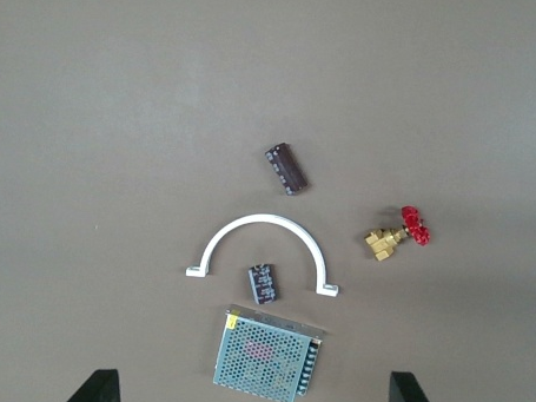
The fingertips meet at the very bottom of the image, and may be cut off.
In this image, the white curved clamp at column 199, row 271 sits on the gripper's left.
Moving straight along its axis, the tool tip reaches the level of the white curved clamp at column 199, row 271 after 0.429 m.
